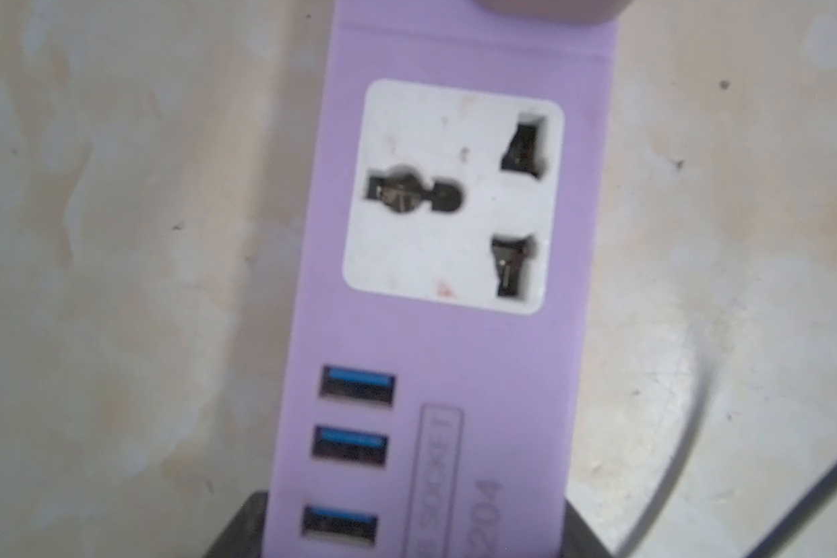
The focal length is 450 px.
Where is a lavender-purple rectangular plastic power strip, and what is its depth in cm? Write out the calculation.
Pixel: (463, 497)
Endpoints: (307, 220), (592, 253)
Size in the image = sqrt((592 - 307)**2 + (253 - 220)**2) = 287 px
True size ~ 4.5 cm
Depth = focal length * true size / size in the image = 450 * 4.5 / 287 = 7.1 cm
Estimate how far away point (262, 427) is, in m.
0.096
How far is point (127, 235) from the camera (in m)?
0.098
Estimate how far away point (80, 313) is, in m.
0.098
